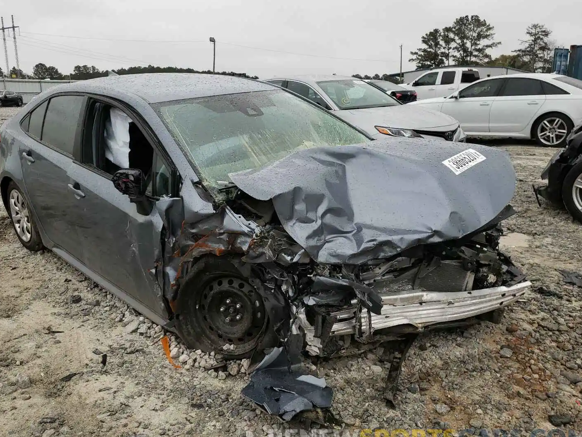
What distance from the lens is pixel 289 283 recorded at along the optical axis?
2.56 meters

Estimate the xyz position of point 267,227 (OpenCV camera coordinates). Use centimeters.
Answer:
(-13, 5, 266)

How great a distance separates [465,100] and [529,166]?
10.2 ft

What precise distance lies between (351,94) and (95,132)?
5400 millimetres

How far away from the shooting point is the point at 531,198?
6.35 metres

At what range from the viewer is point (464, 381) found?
2810 millimetres

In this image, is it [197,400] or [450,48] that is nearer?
[197,400]

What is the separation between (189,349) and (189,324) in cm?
23

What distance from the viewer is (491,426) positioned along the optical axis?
2478 millimetres

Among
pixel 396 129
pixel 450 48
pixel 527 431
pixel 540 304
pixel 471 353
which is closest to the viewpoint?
pixel 527 431

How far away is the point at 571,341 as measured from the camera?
3169mm

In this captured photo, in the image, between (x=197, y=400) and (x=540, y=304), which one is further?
(x=540, y=304)

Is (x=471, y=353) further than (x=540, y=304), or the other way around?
(x=540, y=304)

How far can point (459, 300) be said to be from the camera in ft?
9.00

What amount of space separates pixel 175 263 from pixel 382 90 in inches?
263

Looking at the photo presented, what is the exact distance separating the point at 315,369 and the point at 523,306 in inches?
67.7

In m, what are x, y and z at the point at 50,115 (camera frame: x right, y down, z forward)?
(-2.01, -0.86, 4.07)

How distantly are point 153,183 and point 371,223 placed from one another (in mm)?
1378

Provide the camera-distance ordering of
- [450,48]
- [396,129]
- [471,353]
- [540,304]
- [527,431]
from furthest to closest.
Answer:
[450,48], [396,129], [540,304], [471,353], [527,431]

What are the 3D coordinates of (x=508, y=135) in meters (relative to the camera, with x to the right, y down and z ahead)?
(4.52, -1.72, 10.39)

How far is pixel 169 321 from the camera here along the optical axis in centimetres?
306

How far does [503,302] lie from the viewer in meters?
2.91

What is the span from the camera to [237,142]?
10.6ft
